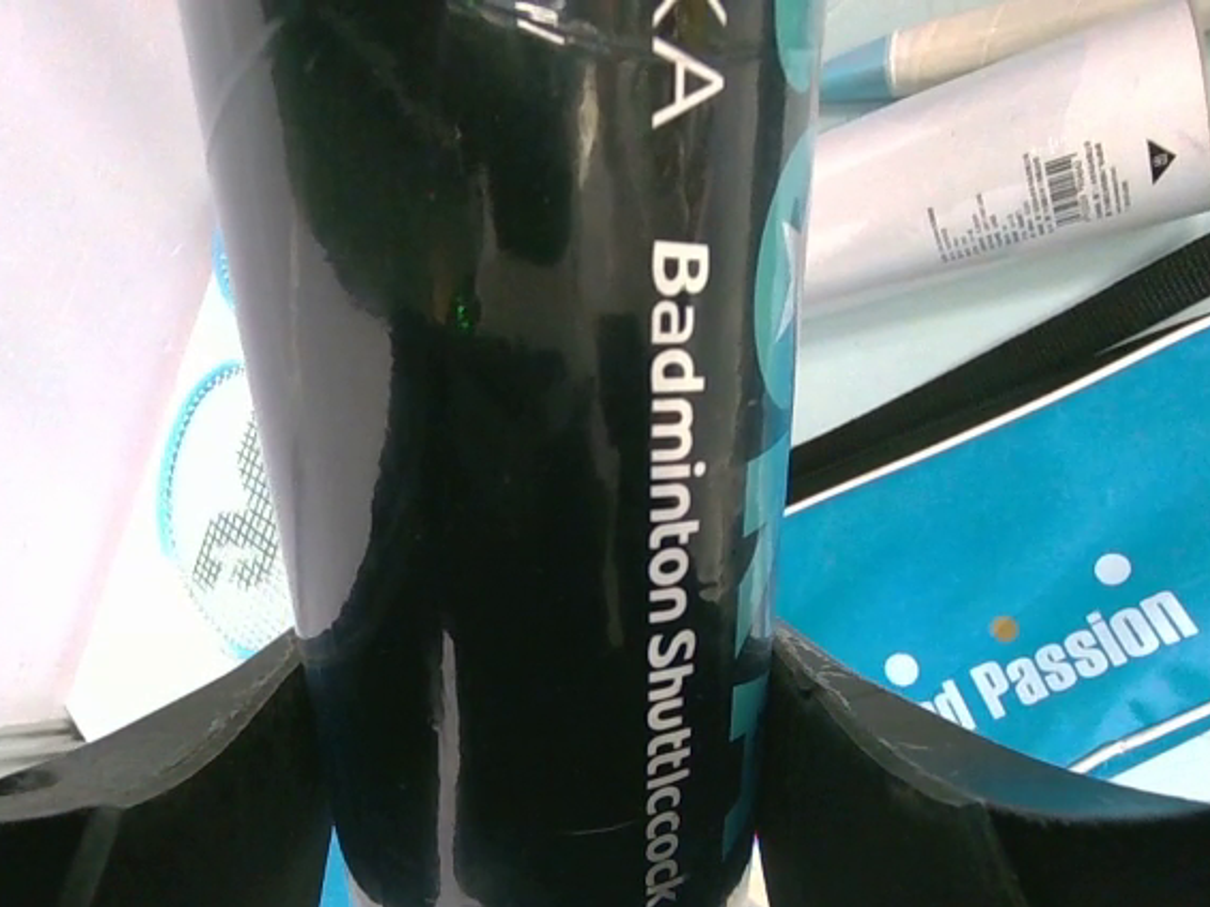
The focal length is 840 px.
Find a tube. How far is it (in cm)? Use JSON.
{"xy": [1078, 137], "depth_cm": 24.8}
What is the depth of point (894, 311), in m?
0.334
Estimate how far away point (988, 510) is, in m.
0.295
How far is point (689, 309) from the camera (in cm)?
7.5
